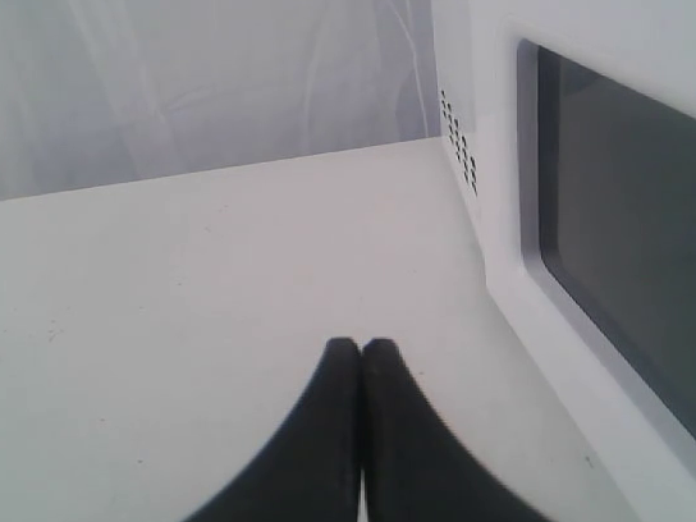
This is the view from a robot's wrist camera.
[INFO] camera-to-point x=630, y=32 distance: 7 in.
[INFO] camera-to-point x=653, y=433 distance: 9 in.
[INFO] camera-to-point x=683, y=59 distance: 6 in.
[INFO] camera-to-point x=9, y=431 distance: 16 in.
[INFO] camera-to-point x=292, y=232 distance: 20 in.
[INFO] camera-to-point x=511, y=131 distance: 11 in.
